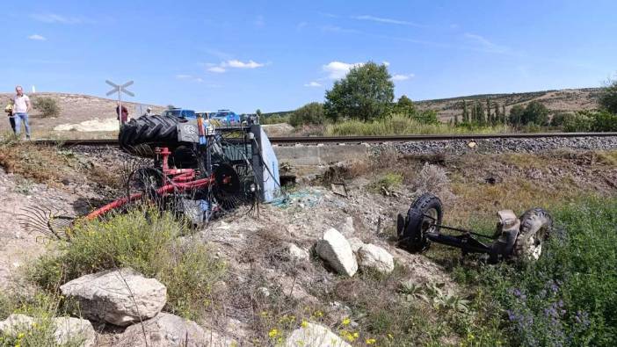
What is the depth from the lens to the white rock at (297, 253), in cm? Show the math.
Edges: (285, 249), (310, 258)
Real span across the line of sight ~ 32.2 cm
Apparent span = sqrt((310 - 285)**2 + (258 - 249)**2) = 27 px
Focal length ~ 400 px
Depth = focal length * real span / apparent span = 400 * 32.2 / 27 = 477.0 cm
